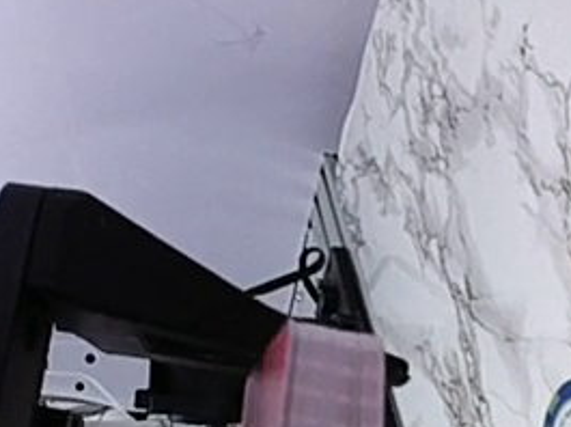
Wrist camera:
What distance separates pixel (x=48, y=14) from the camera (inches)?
23.0 inches.
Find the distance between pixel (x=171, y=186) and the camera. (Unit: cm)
69.5 centimeters.
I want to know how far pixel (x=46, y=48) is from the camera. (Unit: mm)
603 millimeters.
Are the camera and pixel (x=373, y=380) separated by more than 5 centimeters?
Yes.
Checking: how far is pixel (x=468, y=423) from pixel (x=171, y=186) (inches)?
17.1 inches.
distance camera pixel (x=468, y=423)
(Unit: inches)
12.7 inches.
